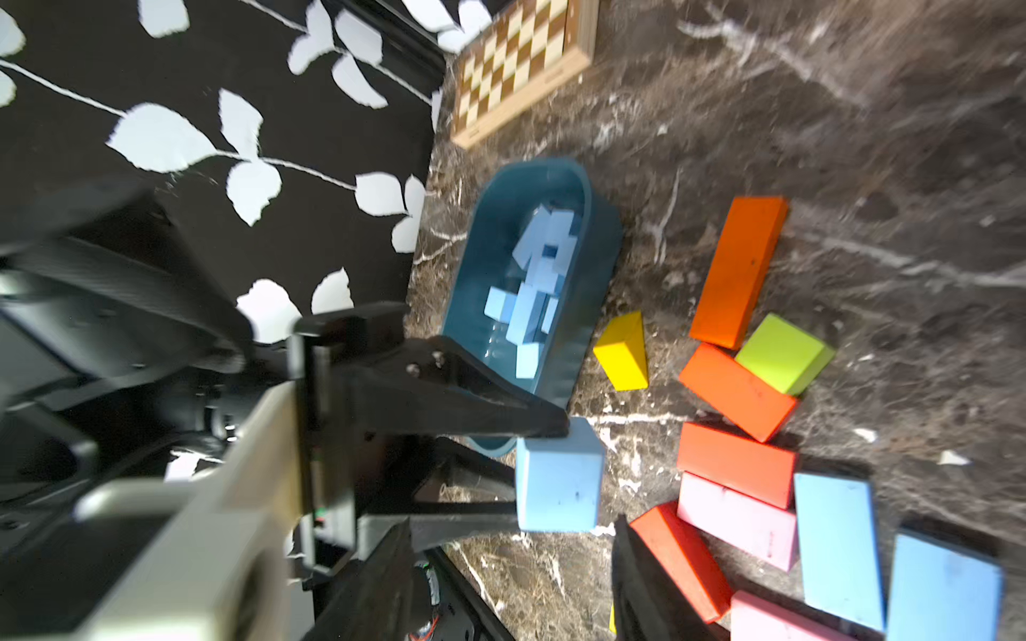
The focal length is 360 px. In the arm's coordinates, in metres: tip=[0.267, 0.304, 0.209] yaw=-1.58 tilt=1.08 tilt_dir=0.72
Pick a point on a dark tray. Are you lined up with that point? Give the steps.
Dark tray: pixel (600, 233)
Going straight down, the gripper lands at: (757, 480)
Offset right in the image ≈ -0.073 m
Offset up in the image ≈ 0.164 m
Image right, in the arm's axes = (cos(yaw), sin(yaw)) = (cos(-1.58), sin(-1.58)) = (-0.009, -1.000)
Image up, in the arm's axes = (-sin(yaw), cos(yaw)) = (1.000, -0.009)
Move = offset right × image right + offset up × image up = -0.073 × (-0.009, -1.000) + 0.164 × (1.000, -0.009) = (0.165, 0.072) m
Goal = tip + move = (0.267, 0.304) + (0.165, 0.072) = (0.432, 0.376) m
Distance to move = √(0.165² + 0.072²) = 0.180 m
Lined up (within 0.02 m)? 0.180 ≥ 0.02, so no
